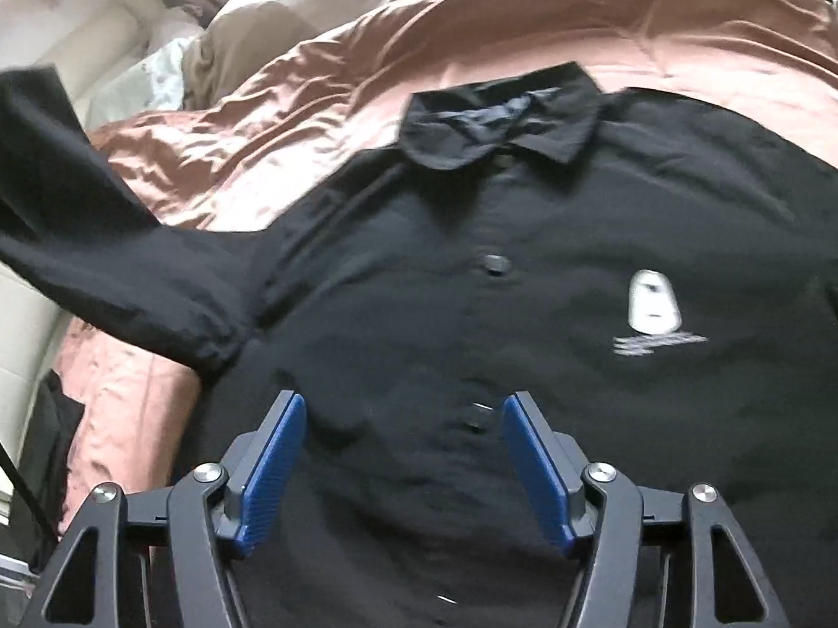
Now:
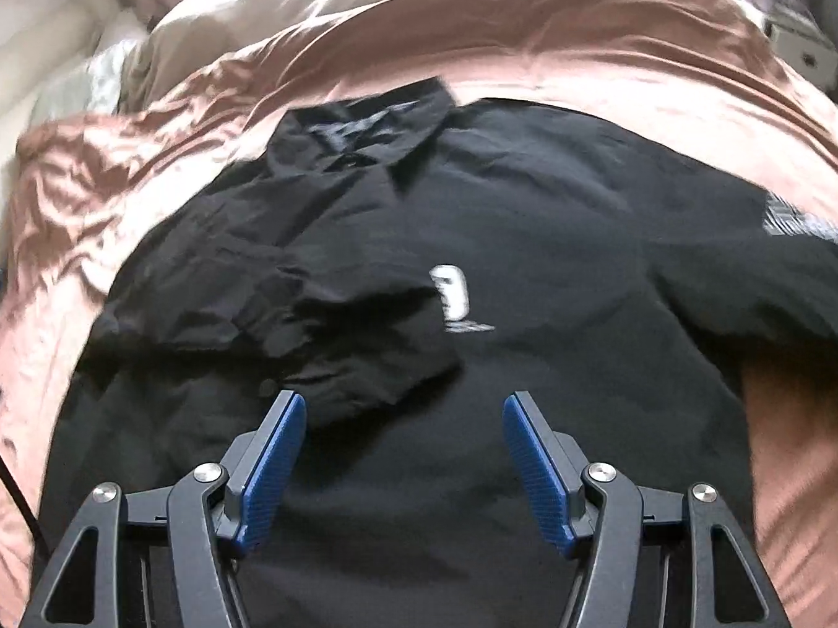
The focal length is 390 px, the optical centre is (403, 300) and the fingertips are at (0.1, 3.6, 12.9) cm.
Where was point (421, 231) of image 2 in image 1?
[602, 235]
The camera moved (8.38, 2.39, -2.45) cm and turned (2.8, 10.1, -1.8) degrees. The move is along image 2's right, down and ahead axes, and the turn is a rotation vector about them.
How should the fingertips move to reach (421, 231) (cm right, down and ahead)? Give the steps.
Match in image 1: (602, 235)
Lens distortion: too large to triangulate
Estimated depth ≈ 27.0 cm
Right of the camera = (x - centre x) × depth / focal length = (421 - 403) × 27.0 / 390 = 1.2 cm
Down from the camera = (y - centre y) × depth / focal length = (231 - 300) × 27.0 / 390 = -4.8 cm
Offset = (right, down, depth) - fingertips = (1.2, -4.8, 27.0) - (0.1, 3.6, 12.9) = (1.1, -8.4, 14.1) cm
Between the fingers? no
